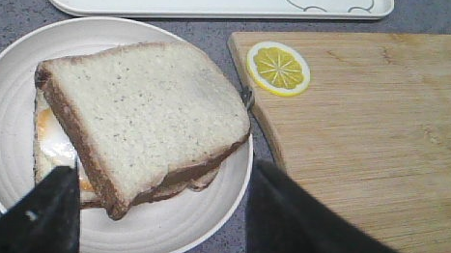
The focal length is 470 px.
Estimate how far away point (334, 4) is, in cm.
51.6
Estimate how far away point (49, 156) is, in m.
0.308
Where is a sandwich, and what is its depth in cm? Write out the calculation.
Position in the image: (152, 116)
Opposite edges: (34, 149), (245, 108)
Size in pixels = √((245 − 34)² + (149 − 108)²) = 215 px
Real size ≈ 15.4 cm
Depth = focal length × real size ÷ size in pixels = 470 × 15.4 ÷ 215 = 33.7 cm
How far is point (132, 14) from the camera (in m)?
0.426
